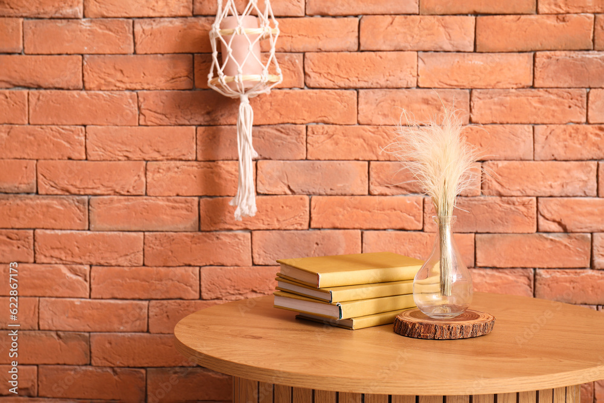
Estimate how far from the lens the dried grass plume at 438,172 is.
=> 1066 mm
For the clear glass vase at 443,276, is its width over 61 mm? True or false?
=> true
how long is the thing, the yellow book at 350,269
=> 207 mm
The wood slice coaster at 443,326 — real length?
=> 135 mm
Which one is closer to the lens, the macrame fringe tassel at 245,162 or the clear glass vase at 443,276, in this image?
=> the clear glass vase
Ignoring perspective, which is bigger, the dried grass plume at 438,172 or the clear glass vase at 443,276?
=> the dried grass plume
What is the maximum extent of the macrame fringe tassel at 245,162?
=> 225 mm
